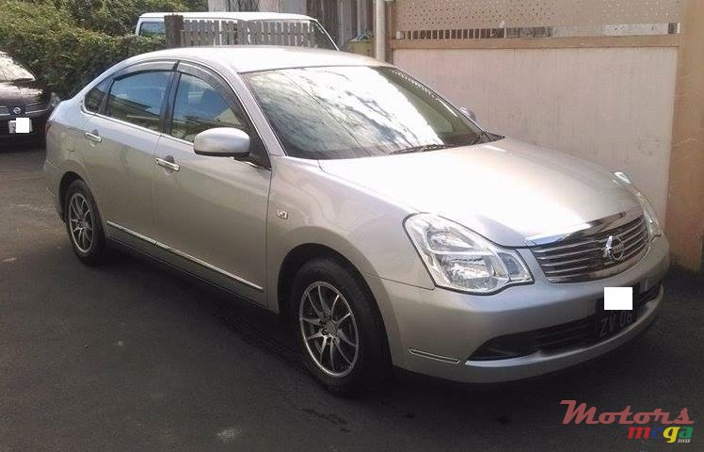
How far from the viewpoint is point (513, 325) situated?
10.1 ft

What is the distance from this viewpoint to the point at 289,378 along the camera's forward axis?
390cm

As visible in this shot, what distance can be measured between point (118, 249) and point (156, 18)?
8159mm

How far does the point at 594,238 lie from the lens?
3377 mm

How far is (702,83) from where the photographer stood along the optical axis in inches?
203

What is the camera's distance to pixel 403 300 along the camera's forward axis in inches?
126

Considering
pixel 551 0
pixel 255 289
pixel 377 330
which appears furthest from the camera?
pixel 551 0

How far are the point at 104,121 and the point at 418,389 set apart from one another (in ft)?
10.0

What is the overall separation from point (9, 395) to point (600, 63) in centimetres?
467

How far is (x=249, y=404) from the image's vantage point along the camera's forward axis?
11.9 feet

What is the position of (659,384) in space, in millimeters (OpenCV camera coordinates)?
(1564, 807, 3762)

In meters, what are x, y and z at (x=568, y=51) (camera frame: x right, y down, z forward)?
(1.73, -1.40, 5.91)

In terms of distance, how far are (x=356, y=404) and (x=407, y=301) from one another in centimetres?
73

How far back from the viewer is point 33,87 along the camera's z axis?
11.1m

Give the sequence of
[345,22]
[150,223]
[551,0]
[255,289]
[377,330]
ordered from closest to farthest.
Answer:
[377,330], [255,289], [150,223], [551,0], [345,22]

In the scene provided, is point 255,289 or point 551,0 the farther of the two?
point 551,0

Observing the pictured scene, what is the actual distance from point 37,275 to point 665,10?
16.5 feet

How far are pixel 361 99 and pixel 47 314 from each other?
8.08 ft

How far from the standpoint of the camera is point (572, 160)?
14.1ft

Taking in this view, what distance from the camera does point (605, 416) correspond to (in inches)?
136

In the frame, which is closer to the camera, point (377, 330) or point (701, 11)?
point (377, 330)

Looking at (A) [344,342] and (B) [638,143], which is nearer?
(A) [344,342]

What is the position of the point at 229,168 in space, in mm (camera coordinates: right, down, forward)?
(-685, -323, 4121)
